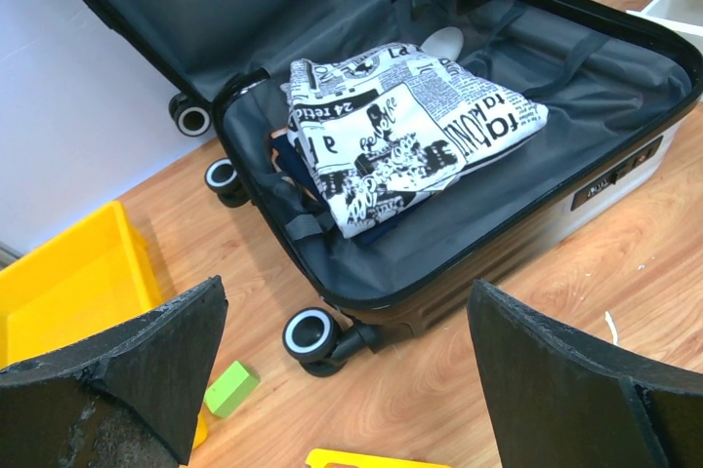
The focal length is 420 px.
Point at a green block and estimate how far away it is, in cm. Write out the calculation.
Position in the image: (228, 390)
Edges: (210, 410), (247, 371)
Size in the image = sqrt((247 - 210)^2 + (410 - 371)^2) = 54 px
Physical size ≈ 5.3 cm
Distance = focal length * physical size / size in the image = 420 * 5.3 / 54 = 41.2 cm
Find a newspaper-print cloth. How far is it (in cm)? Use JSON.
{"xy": [401, 122], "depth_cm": 45.7}
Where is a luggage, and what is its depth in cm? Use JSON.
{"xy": [594, 60], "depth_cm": 44.5}
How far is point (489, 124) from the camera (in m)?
0.412
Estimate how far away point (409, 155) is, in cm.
42.0
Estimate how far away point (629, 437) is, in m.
0.065
